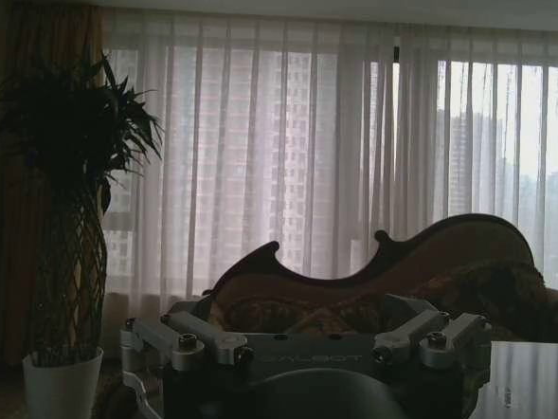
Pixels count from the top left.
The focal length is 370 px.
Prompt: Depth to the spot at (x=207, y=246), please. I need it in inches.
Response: 95.1 inches

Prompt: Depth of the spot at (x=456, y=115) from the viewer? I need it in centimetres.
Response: 253.0 centimetres

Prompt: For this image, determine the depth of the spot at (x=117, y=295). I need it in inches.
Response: 95.2 inches

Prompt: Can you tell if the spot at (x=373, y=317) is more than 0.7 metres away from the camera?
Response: yes

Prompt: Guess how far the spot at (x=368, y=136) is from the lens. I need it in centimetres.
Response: 248.3 centimetres

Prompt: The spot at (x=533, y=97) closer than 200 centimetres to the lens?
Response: no

